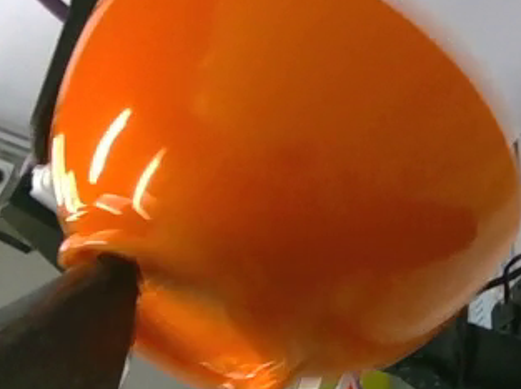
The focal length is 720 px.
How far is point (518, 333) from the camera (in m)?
0.658
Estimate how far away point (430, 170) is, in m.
0.133
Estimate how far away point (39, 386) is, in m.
0.098
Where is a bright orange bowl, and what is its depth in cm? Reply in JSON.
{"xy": [285, 157], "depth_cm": 12.8}
